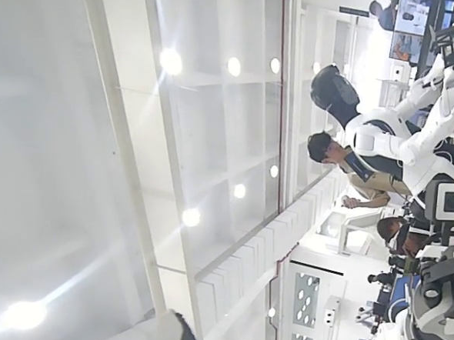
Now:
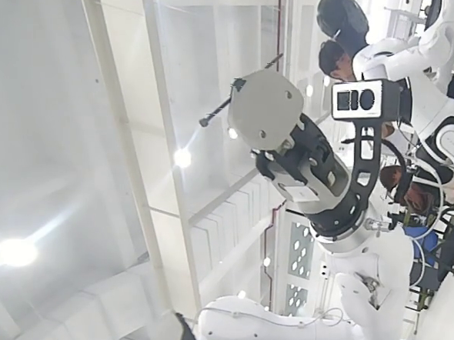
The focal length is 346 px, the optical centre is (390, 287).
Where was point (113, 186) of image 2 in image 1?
[123, 248]
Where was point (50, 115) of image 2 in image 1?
[67, 186]
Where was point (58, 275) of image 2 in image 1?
[63, 337]
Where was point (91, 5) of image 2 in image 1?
[111, 89]
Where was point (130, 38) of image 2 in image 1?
[145, 116]
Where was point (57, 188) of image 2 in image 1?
[69, 252]
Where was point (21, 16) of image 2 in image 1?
[45, 101]
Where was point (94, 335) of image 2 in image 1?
out of view
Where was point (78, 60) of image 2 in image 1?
[96, 136]
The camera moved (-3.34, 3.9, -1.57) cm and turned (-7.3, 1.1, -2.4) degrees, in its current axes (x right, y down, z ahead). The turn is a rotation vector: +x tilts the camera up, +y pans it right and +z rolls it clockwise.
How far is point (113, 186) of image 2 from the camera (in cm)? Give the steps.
In image 1: (123, 248)
Lens distortion: small
With the camera's turn undone = (123, 248) rotated by (7.3, -1.1, 2.4) degrees = (108, 190)
Parallax in x = 108 - 113 = -5 px, too small to triangulate
Estimated depth ≈ 323.4 cm
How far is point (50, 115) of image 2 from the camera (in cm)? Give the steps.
In image 1: (67, 186)
Lens distortion: small
With the camera's turn undone = (67, 186) rotated by (7.3, -1.1, 2.4) degrees = (43, 119)
Parallax in x = 43 - 50 = -7 px, too small to triangulate
Estimated depth ≈ 261.3 cm
